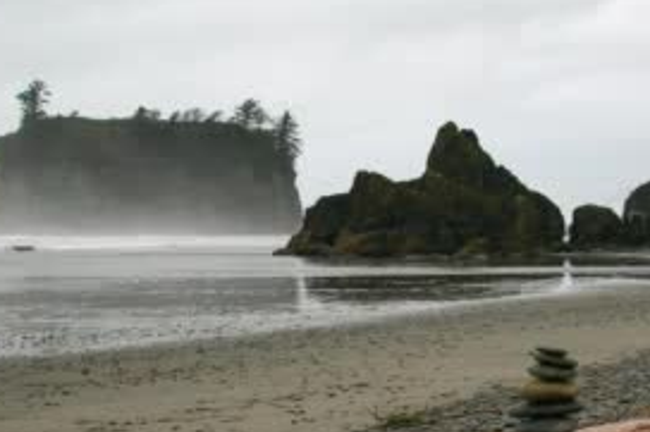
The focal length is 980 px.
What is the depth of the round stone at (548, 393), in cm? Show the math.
Edges: (521, 391), (578, 391)
Actual span ≈ 27.7 cm
Apparent span = 578 - 521 = 57 px
Distance from the camera = focal length · actual span / apparent span = 980 · 27.7 / 57 = 476.2 cm
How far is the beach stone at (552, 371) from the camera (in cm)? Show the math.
Edges: (529, 375), (577, 370)
Actual span ≈ 23.9 cm
Apparent span = √((577 - 529)² + (375 - 370)²) = 48 px
Distance from the camera = focal length · actual span / apparent span = 980 · 23.9 / 48 = 488.0 cm
